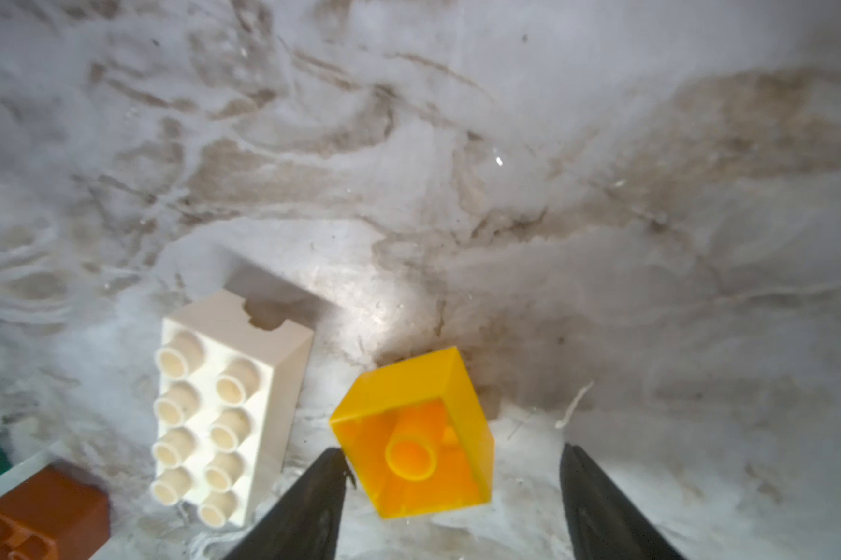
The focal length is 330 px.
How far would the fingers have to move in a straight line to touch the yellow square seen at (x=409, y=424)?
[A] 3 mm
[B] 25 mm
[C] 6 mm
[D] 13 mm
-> B
